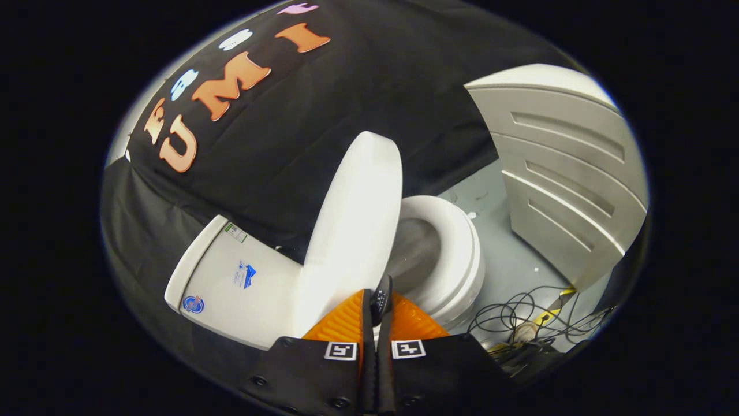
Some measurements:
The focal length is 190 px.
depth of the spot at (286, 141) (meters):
0.74
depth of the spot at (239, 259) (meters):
0.38
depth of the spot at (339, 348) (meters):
0.06
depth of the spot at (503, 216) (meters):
0.62
